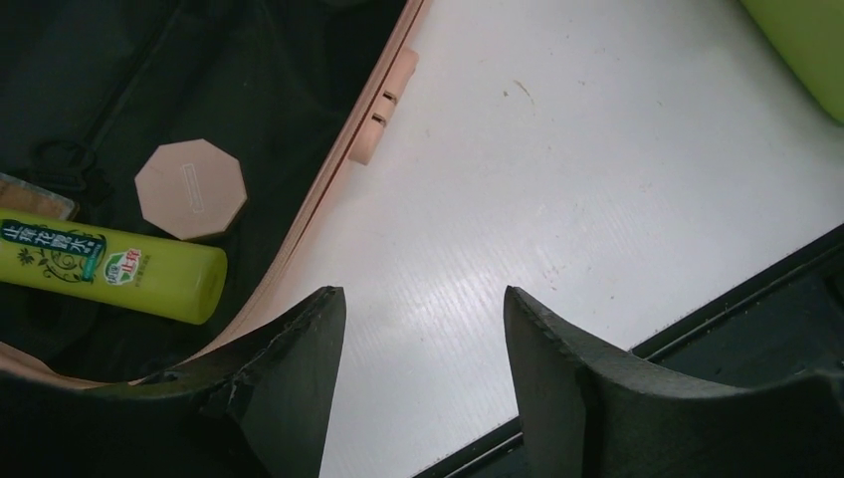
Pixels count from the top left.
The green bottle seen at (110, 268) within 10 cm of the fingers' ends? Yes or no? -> no
